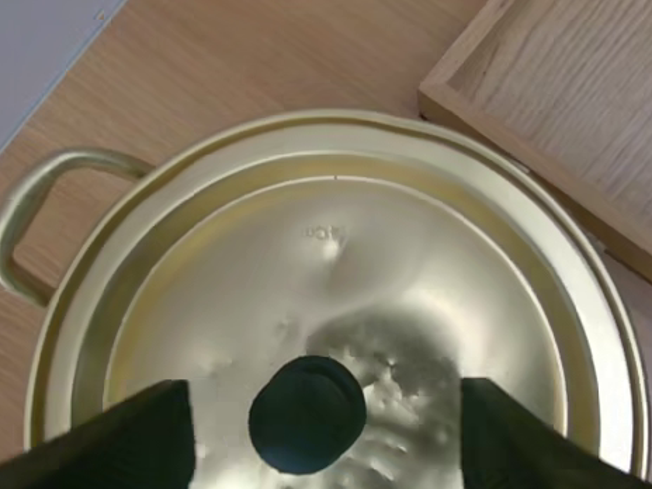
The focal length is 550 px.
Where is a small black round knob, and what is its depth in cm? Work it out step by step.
Pixel: (307, 415)
Edge pixels: (270, 379), (343, 452)
Size in pixels = √((343 − 270)² + (452 − 379)²) = 103 px
True size ≈ 2.4 cm
Distance = focal length × true size ÷ size in pixels = 550 × 2.4 ÷ 103 = 12.8 cm
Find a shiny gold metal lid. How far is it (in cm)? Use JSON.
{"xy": [347, 253], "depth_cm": 15.7}
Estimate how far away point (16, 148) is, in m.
0.25
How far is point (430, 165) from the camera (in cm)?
15.6
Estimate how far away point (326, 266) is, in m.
0.16
